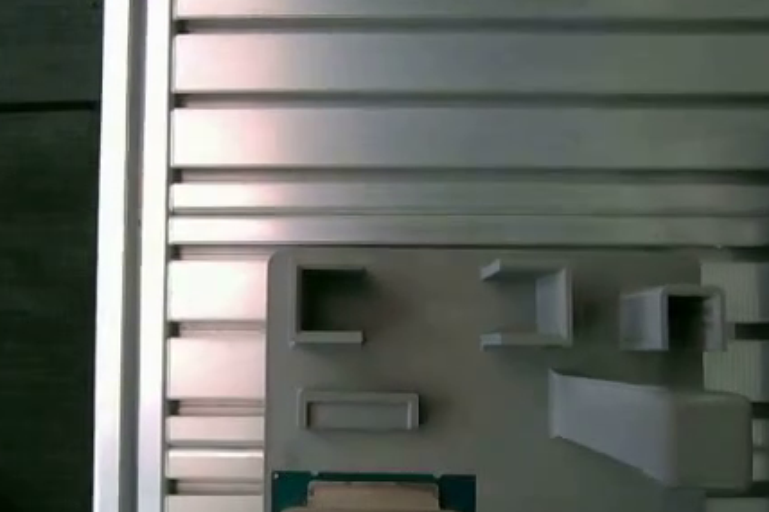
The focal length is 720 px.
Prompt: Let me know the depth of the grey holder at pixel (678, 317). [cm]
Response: 33.6 cm

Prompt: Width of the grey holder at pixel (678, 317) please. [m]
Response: 0.047 m

